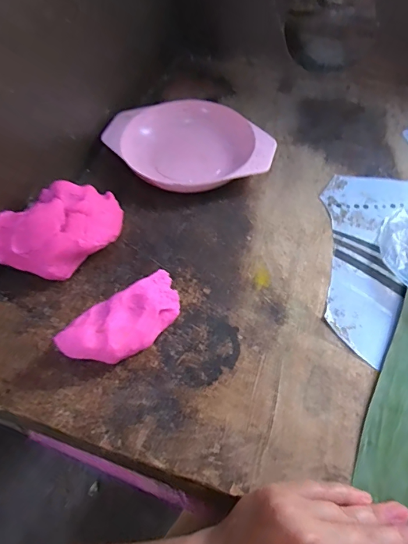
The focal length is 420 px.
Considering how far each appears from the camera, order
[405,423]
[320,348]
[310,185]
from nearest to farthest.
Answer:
[405,423]
[320,348]
[310,185]

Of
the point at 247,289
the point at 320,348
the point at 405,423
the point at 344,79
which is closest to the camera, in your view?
the point at 405,423

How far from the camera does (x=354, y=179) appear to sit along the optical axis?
45.8 cm

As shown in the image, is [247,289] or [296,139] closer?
[247,289]

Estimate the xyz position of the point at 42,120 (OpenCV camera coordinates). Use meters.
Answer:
(-0.151, -0.142, 0.392)

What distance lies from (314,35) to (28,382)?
2.005 ft

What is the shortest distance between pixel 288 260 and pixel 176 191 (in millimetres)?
137

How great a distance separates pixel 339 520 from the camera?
0.250 meters

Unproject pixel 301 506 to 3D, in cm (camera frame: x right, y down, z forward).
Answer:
(5.6, 13.4, 24.7)

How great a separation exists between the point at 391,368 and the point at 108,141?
36.7 centimetres

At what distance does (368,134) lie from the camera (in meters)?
0.501

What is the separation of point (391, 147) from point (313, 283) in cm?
22.4

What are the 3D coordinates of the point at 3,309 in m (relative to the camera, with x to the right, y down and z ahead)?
(-0.174, 0.032, 0.373)

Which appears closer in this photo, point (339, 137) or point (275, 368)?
point (275, 368)

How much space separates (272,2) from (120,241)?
1.354ft

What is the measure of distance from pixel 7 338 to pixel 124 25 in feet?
1.179

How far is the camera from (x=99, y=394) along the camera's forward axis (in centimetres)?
32.5

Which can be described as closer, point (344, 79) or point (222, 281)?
point (222, 281)

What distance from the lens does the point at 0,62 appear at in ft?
1.051

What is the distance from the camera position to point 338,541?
0.234m

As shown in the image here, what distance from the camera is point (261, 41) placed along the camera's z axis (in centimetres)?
59.3

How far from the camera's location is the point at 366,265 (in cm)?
39.1

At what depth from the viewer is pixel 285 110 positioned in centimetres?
53.5
